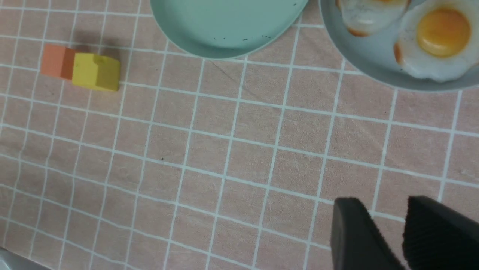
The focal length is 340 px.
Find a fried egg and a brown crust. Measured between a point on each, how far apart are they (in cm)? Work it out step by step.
Fried egg: pixel (436, 46), depth ≈ 27.5 cm
Brown crust: pixel (398, 54), depth ≈ 28.6 cm
Offset across the image ≈ 2.6 cm
Depth offset = 28.6 - 27.5 = 1.1 cm
Total distance = √(offset across the image² + depth offset²) = √(2.6² + 1.1²) = 2.8 cm
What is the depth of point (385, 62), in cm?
29.6
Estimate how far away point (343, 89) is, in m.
0.309
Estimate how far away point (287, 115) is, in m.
0.327
